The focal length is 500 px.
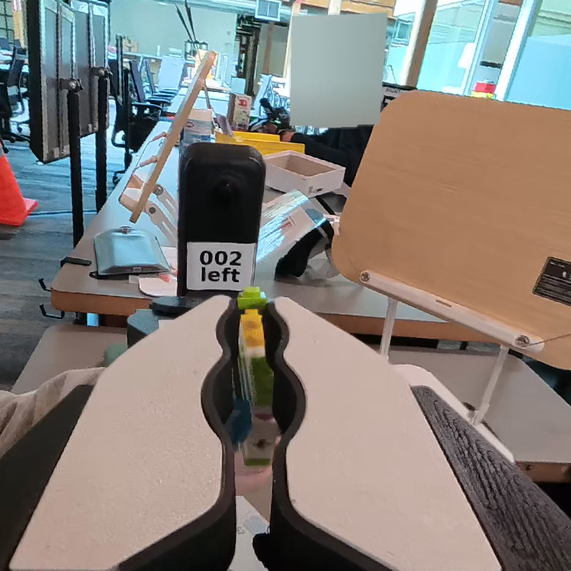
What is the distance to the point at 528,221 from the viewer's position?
54.3cm

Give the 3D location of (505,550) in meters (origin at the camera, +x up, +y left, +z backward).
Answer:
(-0.036, -0.029, -0.065)

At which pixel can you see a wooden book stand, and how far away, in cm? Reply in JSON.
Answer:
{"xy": [520, 222], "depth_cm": 54.8}

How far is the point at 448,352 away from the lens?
843 millimetres

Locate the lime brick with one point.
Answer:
(250, 298)

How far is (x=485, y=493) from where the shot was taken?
74 millimetres

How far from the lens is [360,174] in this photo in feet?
2.17

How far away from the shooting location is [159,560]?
61 millimetres

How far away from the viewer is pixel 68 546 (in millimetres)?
62

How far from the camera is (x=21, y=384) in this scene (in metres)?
0.58

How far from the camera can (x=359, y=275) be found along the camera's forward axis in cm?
64.7

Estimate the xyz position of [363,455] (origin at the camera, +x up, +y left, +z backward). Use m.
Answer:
(-0.028, -0.012, -0.079)

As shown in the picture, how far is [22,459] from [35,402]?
0.32 metres

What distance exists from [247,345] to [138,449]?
0.06 m
